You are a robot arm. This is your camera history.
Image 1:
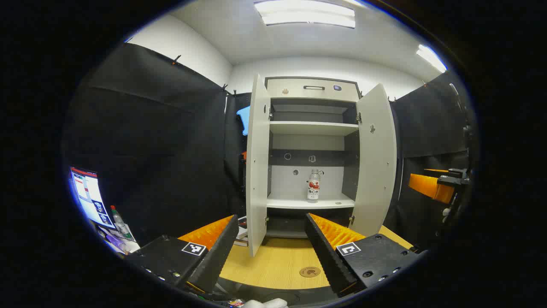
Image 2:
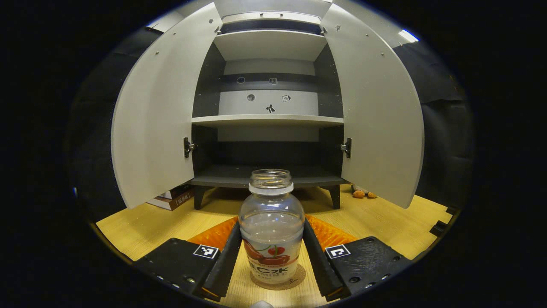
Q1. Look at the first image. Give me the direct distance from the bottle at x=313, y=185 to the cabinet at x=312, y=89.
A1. around 54.2cm

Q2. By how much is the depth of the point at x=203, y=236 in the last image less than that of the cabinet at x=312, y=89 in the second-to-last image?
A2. 51.8cm

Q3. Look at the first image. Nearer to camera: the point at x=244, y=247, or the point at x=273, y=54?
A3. the point at x=244, y=247

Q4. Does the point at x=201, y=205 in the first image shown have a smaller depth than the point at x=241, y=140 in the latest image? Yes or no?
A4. no

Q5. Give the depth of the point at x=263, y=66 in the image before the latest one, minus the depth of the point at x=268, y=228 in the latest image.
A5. 146.5cm

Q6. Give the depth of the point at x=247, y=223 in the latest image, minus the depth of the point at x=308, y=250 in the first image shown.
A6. -49.4cm

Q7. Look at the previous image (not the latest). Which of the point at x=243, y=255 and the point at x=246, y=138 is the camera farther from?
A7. the point at x=246, y=138

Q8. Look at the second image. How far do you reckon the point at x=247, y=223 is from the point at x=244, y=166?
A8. around 47.7cm

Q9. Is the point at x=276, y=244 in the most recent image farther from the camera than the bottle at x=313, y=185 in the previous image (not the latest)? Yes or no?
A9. no

